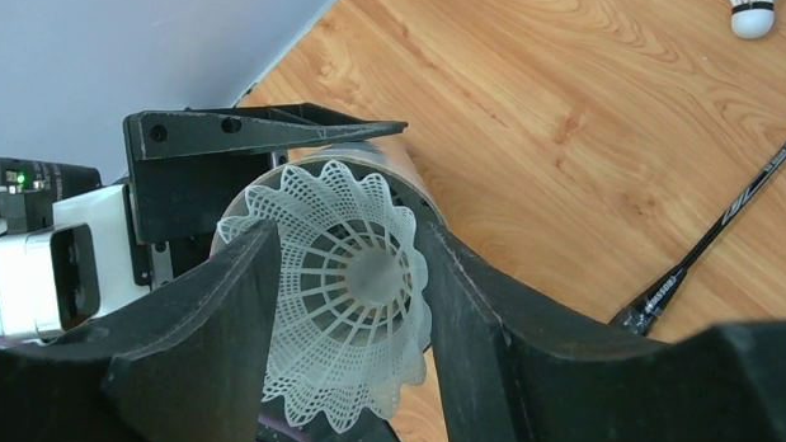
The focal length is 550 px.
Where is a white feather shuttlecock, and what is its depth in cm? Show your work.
Location: (352, 325)
Endpoints: (300, 168), (367, 407)
Apparent size = sqrt((367 - 300)**2 + (407 - 168)**2) = 248 px
Actual size ~ 6.6 cm
Distance = focal length * actual size / apparent size = 550 * 6.6 / 248 = 14.6 cm
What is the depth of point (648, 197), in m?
0.424
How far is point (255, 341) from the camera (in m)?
0.113
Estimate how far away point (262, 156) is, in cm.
29.4
